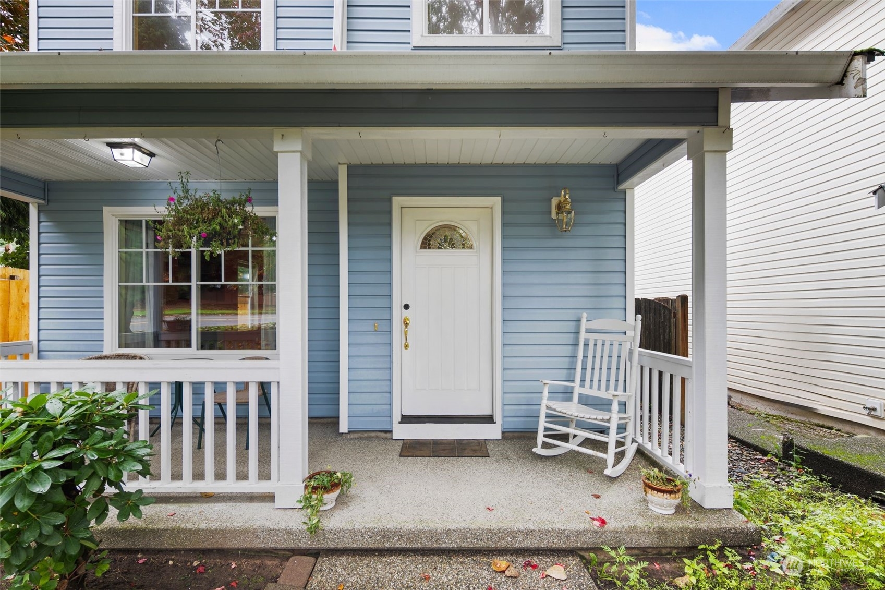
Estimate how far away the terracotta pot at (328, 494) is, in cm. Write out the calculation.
Endpoints: (312, 472), (333, 507)
True span ≈ 21.5 cm
Apparent span = √((333 − 312)² + (507 − 472)²) = 41 px
Focal length ≈ 410 px
Depth = focal length × true span ÷ apparent span = 410 × 21.5 ÷ 41 = 215.0 cm
